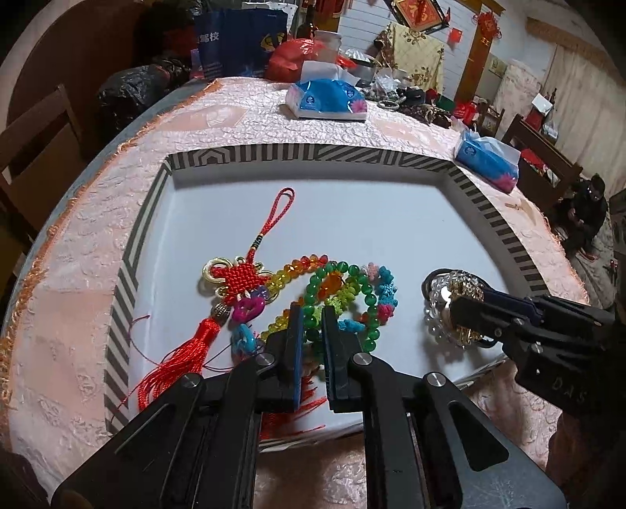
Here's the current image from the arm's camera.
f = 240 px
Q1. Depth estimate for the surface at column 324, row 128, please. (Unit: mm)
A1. 343

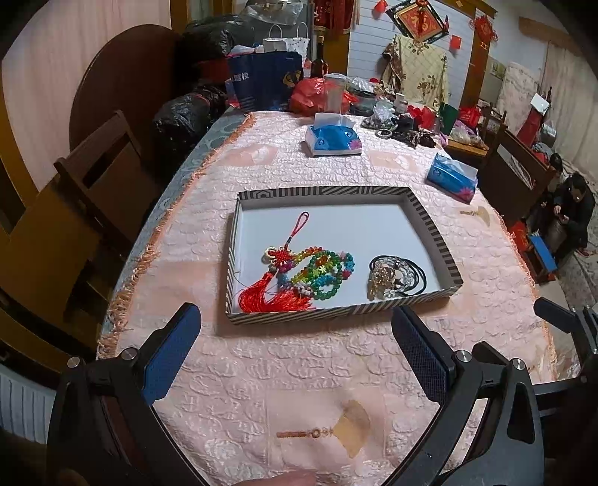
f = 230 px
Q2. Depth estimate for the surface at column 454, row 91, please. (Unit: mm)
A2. 2084

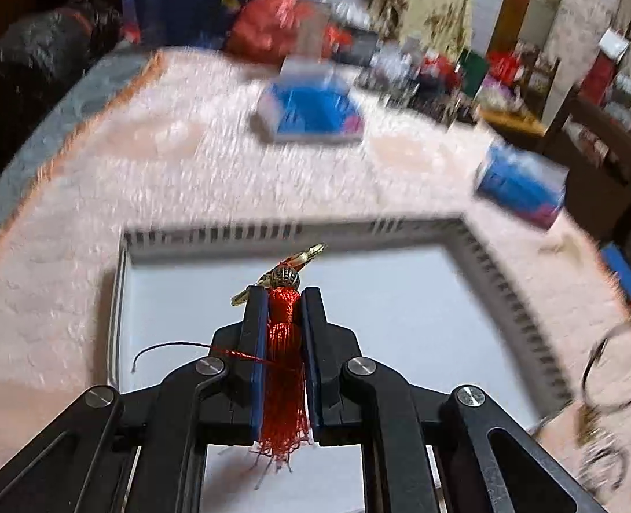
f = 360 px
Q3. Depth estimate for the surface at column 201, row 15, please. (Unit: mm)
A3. 616

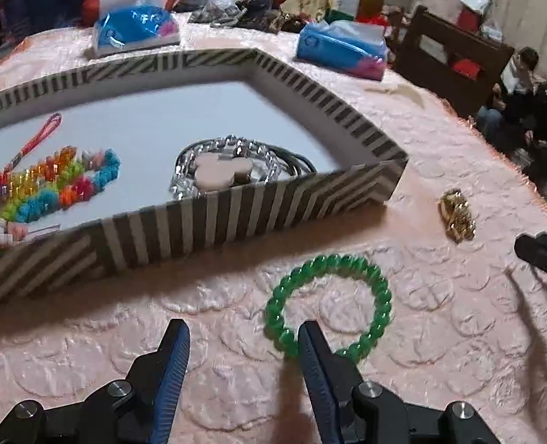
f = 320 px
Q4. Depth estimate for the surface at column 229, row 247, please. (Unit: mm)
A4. 160

